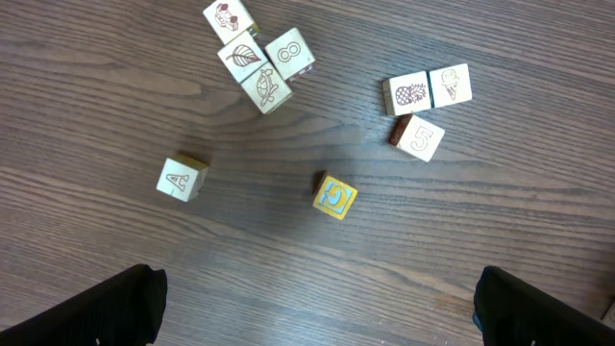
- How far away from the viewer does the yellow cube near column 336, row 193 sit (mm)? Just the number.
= 265
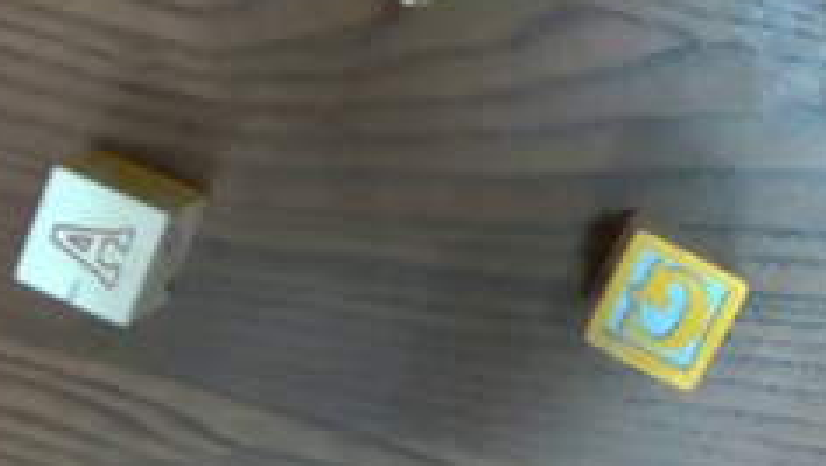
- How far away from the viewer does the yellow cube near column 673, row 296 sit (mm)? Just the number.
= 265
